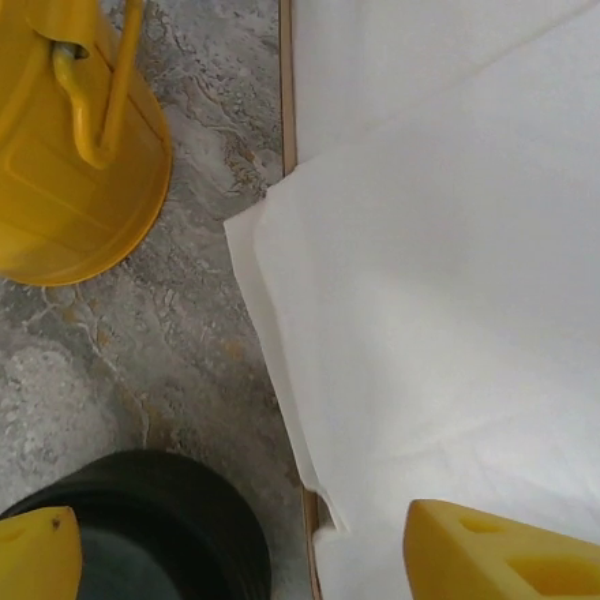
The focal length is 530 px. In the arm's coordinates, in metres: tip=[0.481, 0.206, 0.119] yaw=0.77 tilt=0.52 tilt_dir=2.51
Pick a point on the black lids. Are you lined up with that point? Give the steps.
Black lids: at (146, 561)
Where the gripper would land: (267, 444)
Offset right in the picture ≈ -0.027 m
Offset up in the picture ≈ -0.020 m
Picture right, in the arm's axes = (cos(yaw), sin(yaw)) = (cos(0.77), sin(0.77)) = (0.718, 0.696)
Picture up, in the arm's axes = (-sin(yaw), cos(yaw)) = (-0.696, 0.718)
Move = offset right · picture right + offset up · picture up = -0.027 · (0.718, 0.696) + (-0.020) · (-0.696, 0.718) = (-0.005, -0.033) m
Target = tip + move = (0.481, 0.206) + (-0.005, -0.033) = (0.476, 0.173) m
Distance to move = √((-0.005)² + (-0.033)²) = 0.033 m
Lined up (within 0.02 m)? 0.033 ≥ 0.02, so no
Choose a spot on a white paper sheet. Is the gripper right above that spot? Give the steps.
White paper sheet: at (482, 272)
Where the gripper would land: (267, 444)
Offset right in the picture ≈ 0.068 m
Offset up in the picture ≈ 0.056 m
Picture right, in the arm's axes = (cos(yaw), sin(yaw)) = (cos(0.77), sin(0.77)) = (0.718, 0.696)
Picture up, in the arm's axes = (-sin(yaw), cos(yaw)) = (-0.696, 0.718)
Move = offset right · picture right + offset up · picture up = 0.068 · (0.718, 0.696) + 0.056 · (-0.696, 0.718) = (0.010, 0.088) m
Target = tip + move = (0.481, 0.206) + (0.010, 0.088) = (0.491, 0.294) m
Distance to move = √(0.010² + 0.088²) = 0.089 m
Lined up (within 0.02 m)? 0.089 ≥ 0.02, so no
